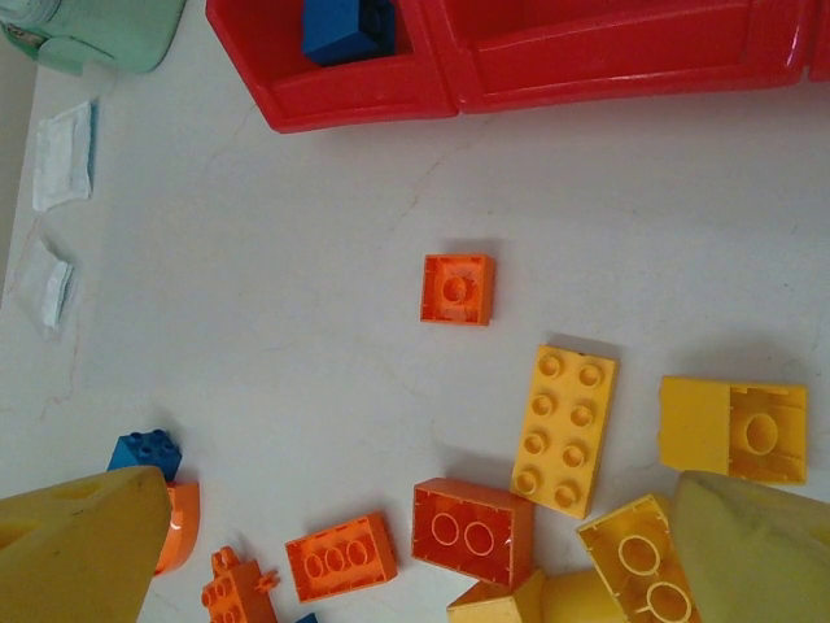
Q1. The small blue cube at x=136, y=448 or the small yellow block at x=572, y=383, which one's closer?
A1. the small yellow block

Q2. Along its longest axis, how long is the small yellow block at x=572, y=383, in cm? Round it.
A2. roughly 6cm

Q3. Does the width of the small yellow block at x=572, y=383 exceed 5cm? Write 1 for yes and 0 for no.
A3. 0

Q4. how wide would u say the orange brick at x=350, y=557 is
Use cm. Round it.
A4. roughly 3cm

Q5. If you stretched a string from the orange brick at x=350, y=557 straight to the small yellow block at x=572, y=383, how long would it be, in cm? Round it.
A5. roughly 14cm

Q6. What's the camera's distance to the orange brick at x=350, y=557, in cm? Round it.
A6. roughly 25cm

